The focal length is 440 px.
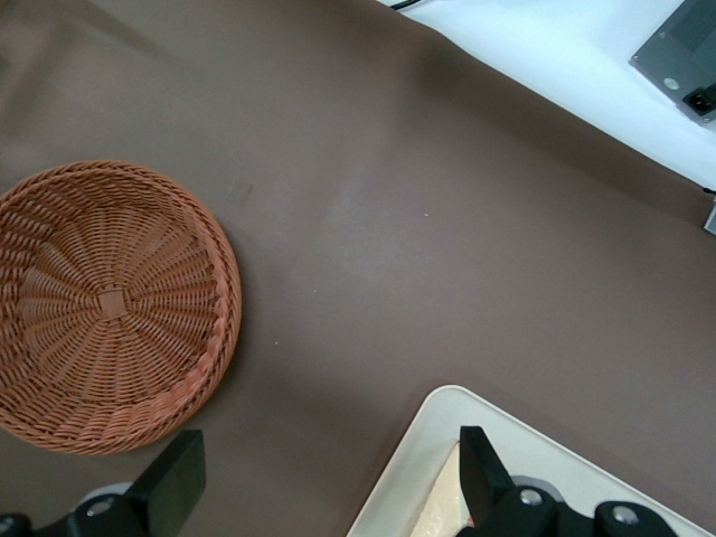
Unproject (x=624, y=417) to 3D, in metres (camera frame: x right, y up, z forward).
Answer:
(0.297, -0.161, 0.485)

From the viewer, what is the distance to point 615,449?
482 mm

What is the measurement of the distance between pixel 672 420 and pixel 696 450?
0.04m

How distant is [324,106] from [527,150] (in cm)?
24.4

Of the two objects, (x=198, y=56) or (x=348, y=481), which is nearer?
(x=348, y=481)

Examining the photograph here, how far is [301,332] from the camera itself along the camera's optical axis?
48.8cm

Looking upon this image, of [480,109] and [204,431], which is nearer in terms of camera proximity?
[204,431]

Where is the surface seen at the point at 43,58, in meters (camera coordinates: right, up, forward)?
(-0.376, 0.255, 0.511)

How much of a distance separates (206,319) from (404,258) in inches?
9.06

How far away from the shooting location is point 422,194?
503 millimetres

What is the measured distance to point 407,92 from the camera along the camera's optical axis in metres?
0.51

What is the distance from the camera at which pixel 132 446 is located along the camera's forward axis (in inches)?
16.60

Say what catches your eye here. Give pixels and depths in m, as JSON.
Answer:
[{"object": "basket", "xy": [106, 302], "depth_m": 0.475}]

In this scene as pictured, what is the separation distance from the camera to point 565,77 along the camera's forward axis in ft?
1.68

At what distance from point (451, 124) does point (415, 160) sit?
6.1cm

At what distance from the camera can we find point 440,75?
51.4 centimetres

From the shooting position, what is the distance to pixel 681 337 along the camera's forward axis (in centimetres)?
49.4
